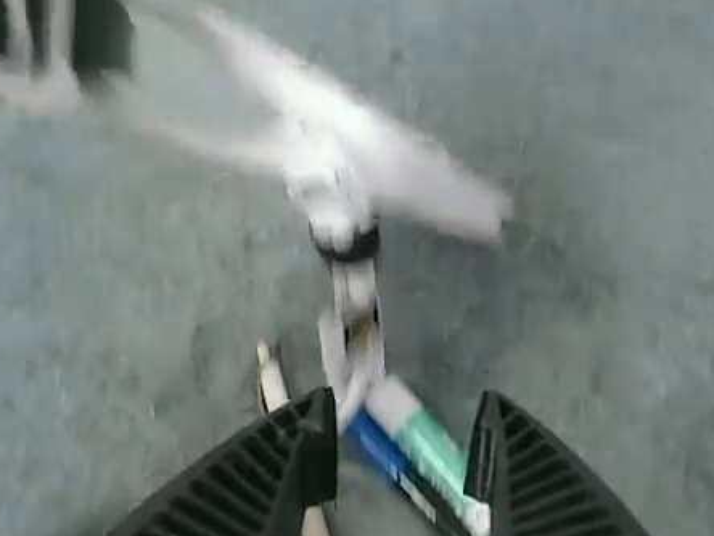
Input: Which is at a greater distance from the camera, the surface at (420, 512) or the surface at (517, 71)?
Output: the surface at (517, 71)
Input: distance from camera to the surface at (545, 50)?
Output: 45.6 centimeters
Input: Depth reading at the surface at (690, 382)?
Output: 33.7 centimeters
Input: Guess how far the surface at (402, 525) is from the lens.
Output: 32.6 centimeters
